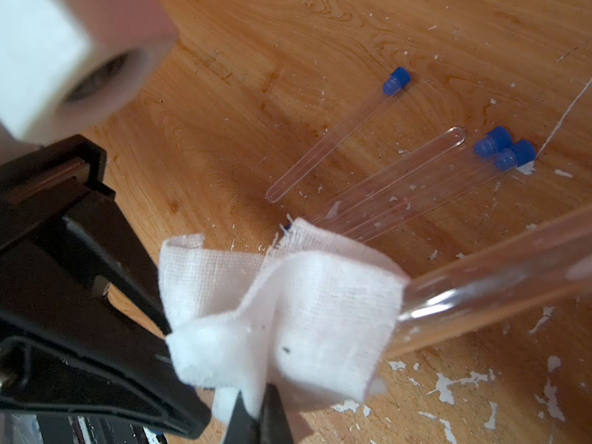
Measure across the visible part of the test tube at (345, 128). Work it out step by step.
Real size ~ 16.6 cm
Edges: (267, 199), (408, 72)
Size in the image = sqrt((408 - 267)**2 + (199 - 72)**2) = 190 px
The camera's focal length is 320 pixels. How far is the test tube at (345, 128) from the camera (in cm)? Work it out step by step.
Depth = focal length * real size / size in the image = 320 * 16.6 / 190 = 28.0 cm
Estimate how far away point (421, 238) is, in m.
0.25
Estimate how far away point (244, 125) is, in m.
0.35
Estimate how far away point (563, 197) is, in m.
0.22
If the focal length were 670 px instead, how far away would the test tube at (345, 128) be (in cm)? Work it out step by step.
Depth = focal length * real size / size in the image = 670 * 16.6 / 190 = 58.5 cm
